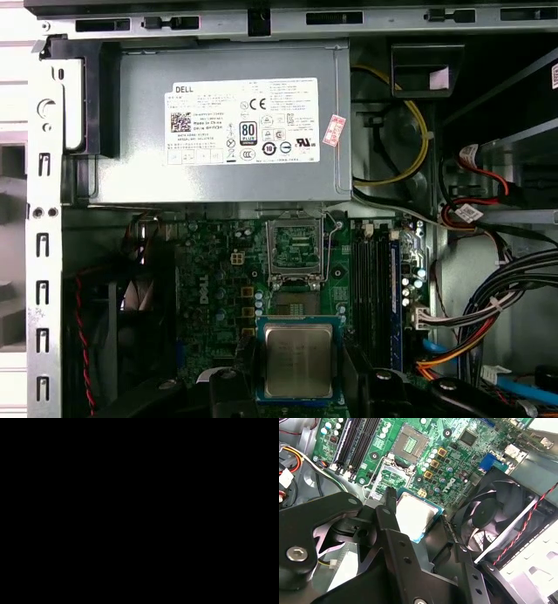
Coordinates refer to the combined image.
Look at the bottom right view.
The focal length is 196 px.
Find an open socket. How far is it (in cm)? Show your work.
Position in the image: (412, 443)
Opposite edges: (403, 458), (417, 431)
Apparent size = √((417 - 403)² + (458 - 431)²) = 30 px
True size ≈ 4.0 cm
Distance from the camera = focal length × true size / apparent size = 196 × 4.0 / 30 = 26.1 cm
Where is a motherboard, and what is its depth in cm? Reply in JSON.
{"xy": [464, 461], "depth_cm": 28.6}
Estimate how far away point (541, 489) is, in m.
0.198
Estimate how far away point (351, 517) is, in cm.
10.2
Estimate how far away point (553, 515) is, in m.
0.164
